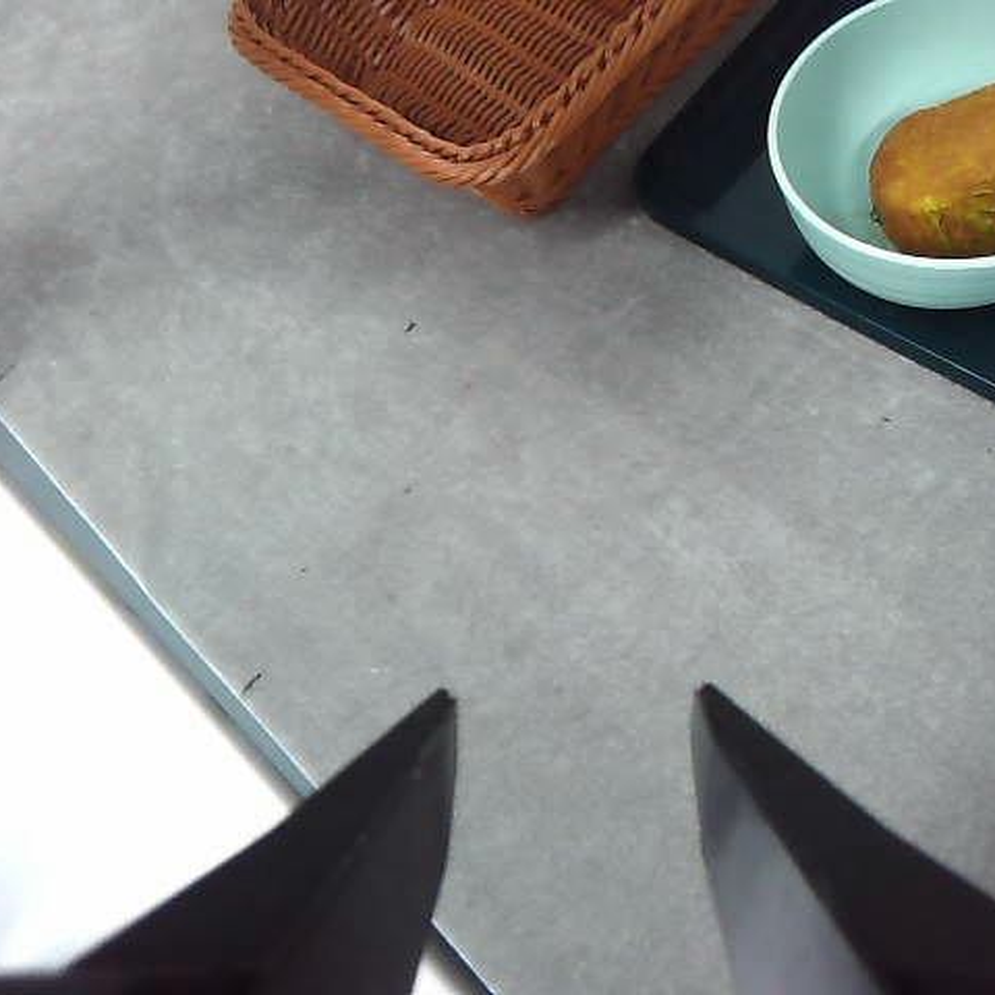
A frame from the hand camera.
Query: Report the horizontal and vertical correction that brings the gripper in line with the teal bowl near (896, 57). In cm, please.
Result: 11.8 right, then 9.7 up
Query: How far must the jaws travel forward to reach the level of the teal bowl (cm)?
Result: 26.9
